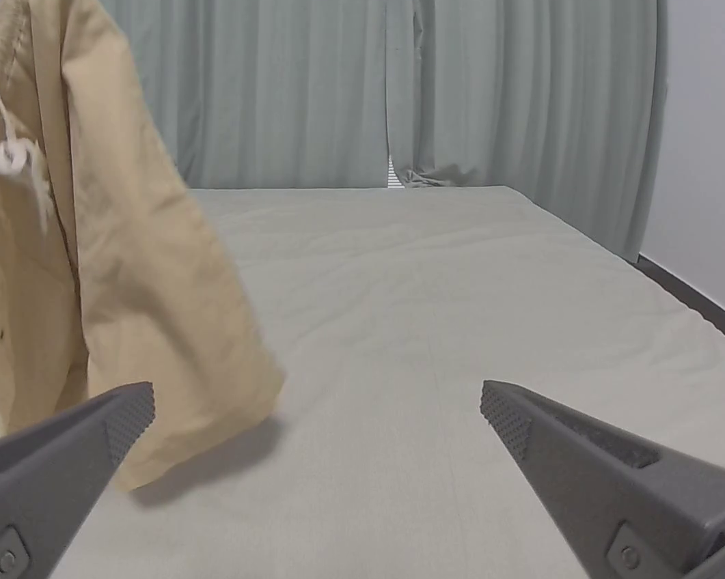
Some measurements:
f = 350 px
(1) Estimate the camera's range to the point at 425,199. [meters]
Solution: I'd say 1.271 meters.
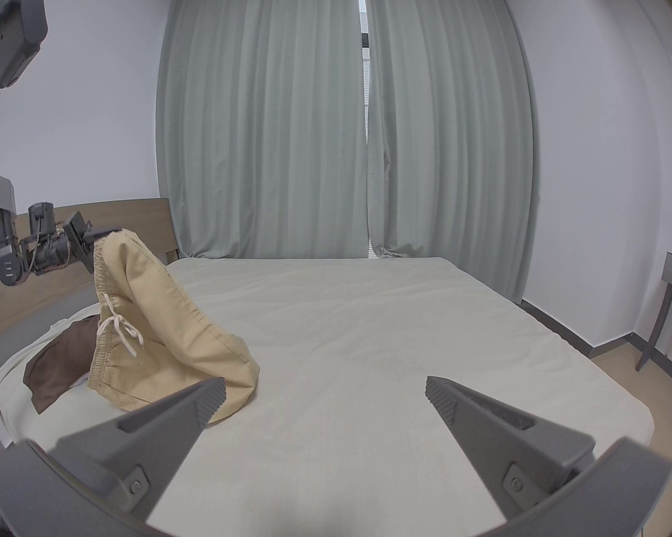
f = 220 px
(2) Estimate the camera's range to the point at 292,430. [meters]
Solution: I'd say 0.319 meters.
